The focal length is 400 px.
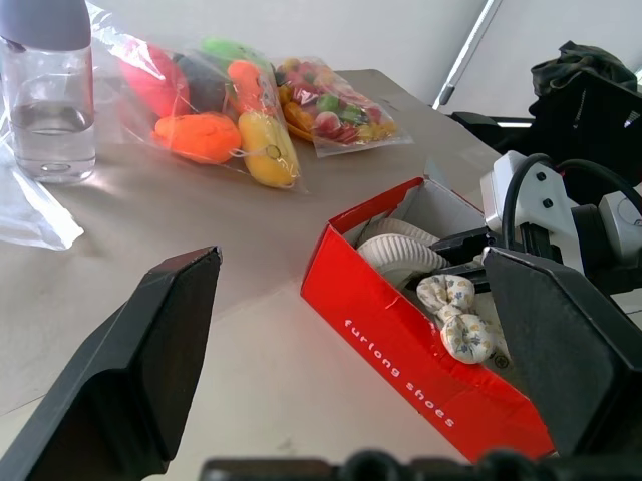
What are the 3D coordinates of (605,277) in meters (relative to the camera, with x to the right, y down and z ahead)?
(0.171, 0.021, 0.236)

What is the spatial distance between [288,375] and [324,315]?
5.4 centimetres

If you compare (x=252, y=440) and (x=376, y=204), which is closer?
(x=252, y=440)

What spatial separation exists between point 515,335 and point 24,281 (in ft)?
0.918

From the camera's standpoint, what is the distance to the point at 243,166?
37.5cm

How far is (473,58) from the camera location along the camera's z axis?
1193mm

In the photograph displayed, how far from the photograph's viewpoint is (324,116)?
0.459 meters

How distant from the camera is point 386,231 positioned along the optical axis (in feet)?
1.027

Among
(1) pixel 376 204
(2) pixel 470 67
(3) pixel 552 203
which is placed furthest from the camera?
(2) pixel 470 67

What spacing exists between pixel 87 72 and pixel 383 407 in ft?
1.019

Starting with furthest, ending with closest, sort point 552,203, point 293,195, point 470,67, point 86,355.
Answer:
point 470,67 → point 293,195 → point 552,203 → point 86,355

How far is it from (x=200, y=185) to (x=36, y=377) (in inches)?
7.68

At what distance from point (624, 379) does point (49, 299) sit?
0.286m

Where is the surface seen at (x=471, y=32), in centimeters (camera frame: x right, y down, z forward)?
(43.5, -60.6, 112.7)

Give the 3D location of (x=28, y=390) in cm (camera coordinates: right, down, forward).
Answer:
(-15.7, 8.0, 20.9)

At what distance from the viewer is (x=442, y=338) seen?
230 millimetres

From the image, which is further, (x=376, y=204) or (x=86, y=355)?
(x=376, y=204)

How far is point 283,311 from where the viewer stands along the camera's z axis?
297mm

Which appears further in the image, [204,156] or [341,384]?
[204,156]

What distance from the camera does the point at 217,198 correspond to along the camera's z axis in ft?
1.158

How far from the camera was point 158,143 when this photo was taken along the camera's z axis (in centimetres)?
34.1

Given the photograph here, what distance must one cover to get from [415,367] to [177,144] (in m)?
0.263

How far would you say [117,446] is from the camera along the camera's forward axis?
62 millimetres
